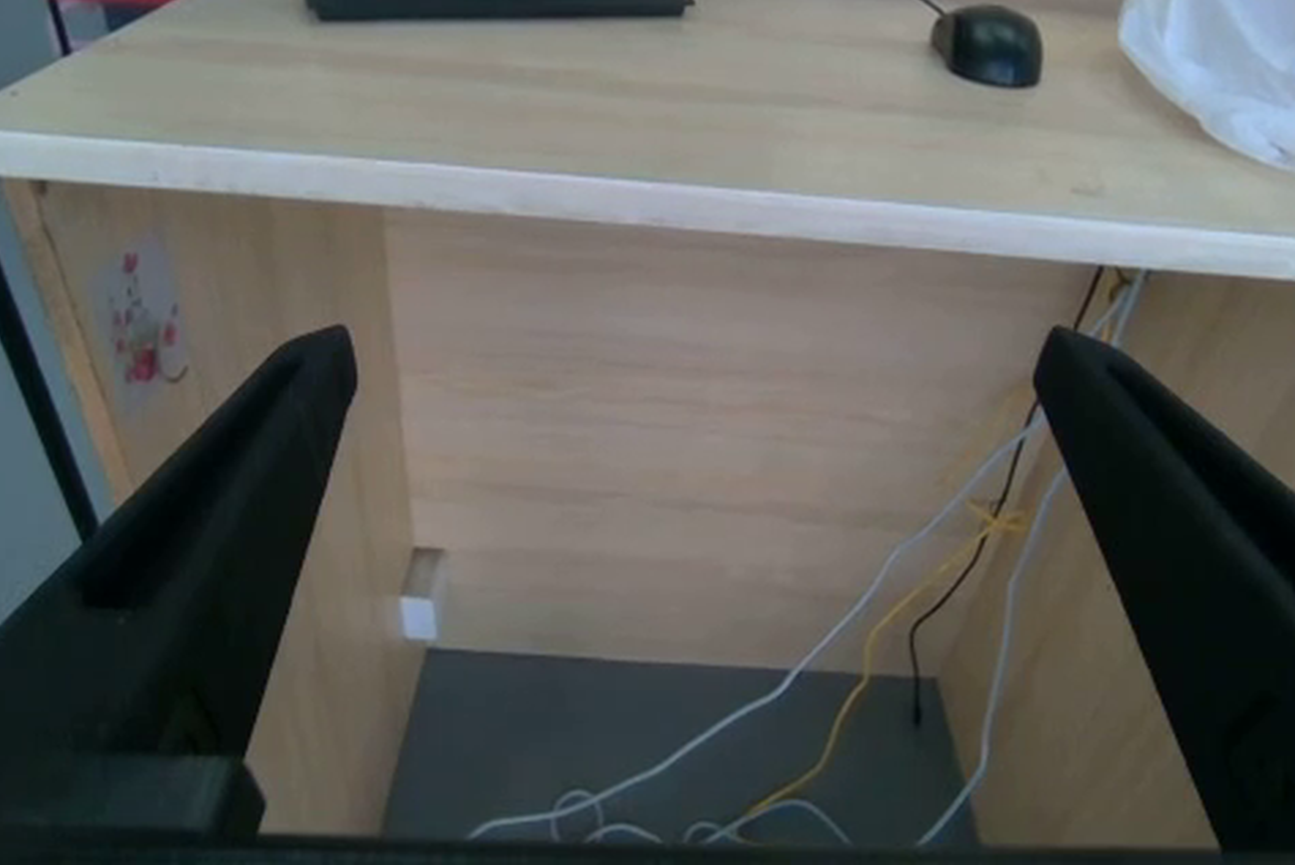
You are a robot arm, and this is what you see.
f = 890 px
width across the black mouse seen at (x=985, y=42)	2.2 inches
